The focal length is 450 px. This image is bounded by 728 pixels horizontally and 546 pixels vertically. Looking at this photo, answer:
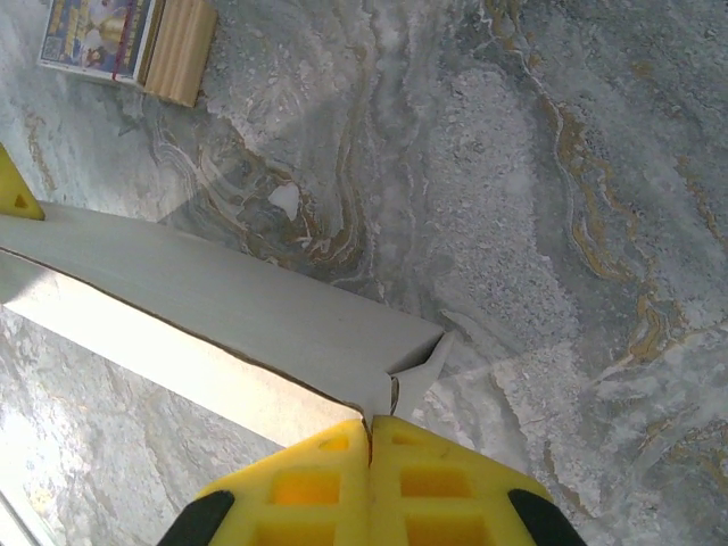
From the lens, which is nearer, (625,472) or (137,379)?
(625,472)

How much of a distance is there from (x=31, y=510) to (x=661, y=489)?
1.313 ft

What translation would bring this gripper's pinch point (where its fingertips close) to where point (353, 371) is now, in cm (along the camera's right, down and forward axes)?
(-0.4, -1.2, 1.4)

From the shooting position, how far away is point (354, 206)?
0.246 meters

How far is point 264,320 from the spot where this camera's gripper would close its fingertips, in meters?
0.054

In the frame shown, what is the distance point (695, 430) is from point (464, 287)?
0.393ft

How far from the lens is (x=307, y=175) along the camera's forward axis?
0.255 m

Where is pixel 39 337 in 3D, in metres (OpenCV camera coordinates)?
(-0.236, 0.046, 0.317)

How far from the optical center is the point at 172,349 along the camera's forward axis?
0.113m

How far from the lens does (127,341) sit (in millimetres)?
121

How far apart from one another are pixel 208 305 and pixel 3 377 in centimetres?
30.6

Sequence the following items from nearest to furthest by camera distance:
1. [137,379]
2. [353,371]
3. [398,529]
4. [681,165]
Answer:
[398,529], [353,371], [681,165], [137,379]

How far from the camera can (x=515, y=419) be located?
219 millimetres

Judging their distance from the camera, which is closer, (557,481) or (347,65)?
(557,481)

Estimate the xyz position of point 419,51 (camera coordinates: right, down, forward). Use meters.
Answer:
(0.029, -0.119, 0.236)

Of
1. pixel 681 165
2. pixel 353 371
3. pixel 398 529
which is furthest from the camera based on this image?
pixel 681 165

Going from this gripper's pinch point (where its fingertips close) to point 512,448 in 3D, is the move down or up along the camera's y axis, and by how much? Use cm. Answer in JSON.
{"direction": "down", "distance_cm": 5.2}

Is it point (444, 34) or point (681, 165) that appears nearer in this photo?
point (681, 165)

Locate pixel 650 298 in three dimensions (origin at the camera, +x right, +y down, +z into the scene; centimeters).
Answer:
(13.1, 1.2, 20.3)

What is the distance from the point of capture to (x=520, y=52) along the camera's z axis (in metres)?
0.221

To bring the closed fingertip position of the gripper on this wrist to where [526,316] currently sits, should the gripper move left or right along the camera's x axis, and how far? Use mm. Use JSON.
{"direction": "right", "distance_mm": 78}

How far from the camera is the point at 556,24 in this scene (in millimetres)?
216

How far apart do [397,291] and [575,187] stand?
0.333 ft

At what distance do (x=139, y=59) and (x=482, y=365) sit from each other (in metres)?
0.269

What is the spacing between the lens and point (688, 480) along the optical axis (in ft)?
0.647

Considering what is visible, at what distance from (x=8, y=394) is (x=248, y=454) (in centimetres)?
20.4

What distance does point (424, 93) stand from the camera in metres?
0.235
